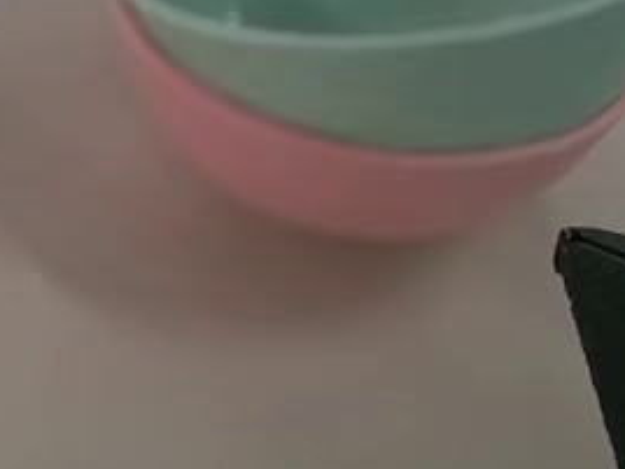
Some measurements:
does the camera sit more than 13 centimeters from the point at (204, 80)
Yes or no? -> Yes
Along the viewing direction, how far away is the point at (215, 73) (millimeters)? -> The depth of the point at (215, 73) is 179 millimeters.
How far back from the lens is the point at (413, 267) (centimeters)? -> In camera coordinates, the point at (413, 267) has a depth of 23.4 centimeters.
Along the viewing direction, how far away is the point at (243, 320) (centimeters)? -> Looking through the camera, the point at (243, 320) is about 21.8 centimeters away.
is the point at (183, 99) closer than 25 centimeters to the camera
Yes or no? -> Yes
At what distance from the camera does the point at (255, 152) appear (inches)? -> The camera is separated from the point at (255, 152) by 7.4 inches.
